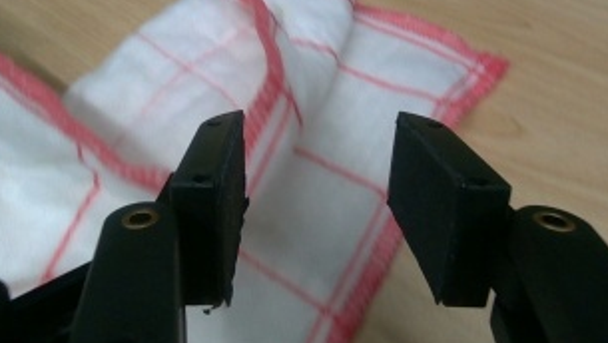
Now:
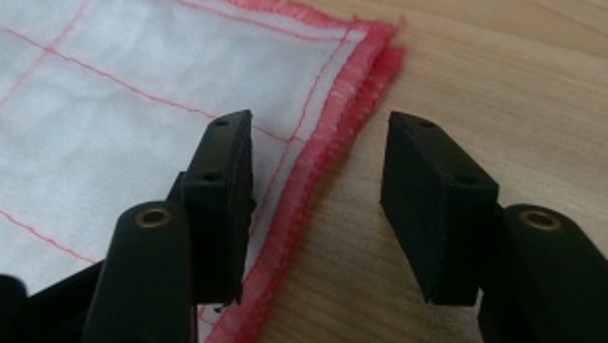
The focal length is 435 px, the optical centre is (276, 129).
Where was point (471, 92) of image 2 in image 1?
[550, 94]
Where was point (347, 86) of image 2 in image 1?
[470, 76]
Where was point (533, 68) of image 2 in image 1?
[592, 86]
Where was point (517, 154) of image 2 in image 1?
[580, 133]
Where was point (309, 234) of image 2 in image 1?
hidden
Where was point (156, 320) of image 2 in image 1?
on the gripper
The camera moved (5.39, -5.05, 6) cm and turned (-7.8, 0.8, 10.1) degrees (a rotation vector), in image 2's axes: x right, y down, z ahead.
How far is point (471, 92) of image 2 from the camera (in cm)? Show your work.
Match in image 1: (550, 94)
Lens distortion: small
With the camera's turn undone = (550, 94) rotated by (7.8, -0.8, -10.1) degrees = (533, -14)
Disparity in y = -14 - 92 = -106 px
Pixels from centre = -14 - 129 = -143 px
Depth = (focal length · move down - pixels from centre · move ahead) / disparity = (435 · (-5.05) - (-143) · 6) / (-106) = (-2196.75 - (-858)) / (-106) = -1338.75 / (-106) = 12.6 cm
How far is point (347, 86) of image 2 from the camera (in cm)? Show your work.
Match in image 1: (470, 76)
Lens distortion: small
With the camera's turn undone = (470, 76) rotated by (7.8, -0.8, -10.1) degrees = (451, -19)
Disparity in y = -19 - 86 = -105 px
Pixels from centre = -19 - 129 = -148 px
Depth = (focal length · move down - pixels from centre · move ahead) / disparity = (435 · (-5.05) - (-148) · 6) / (-105) = (-2196.75 - (-888)) / (-105) = -1308.75 / (-105) = 12.5 cm
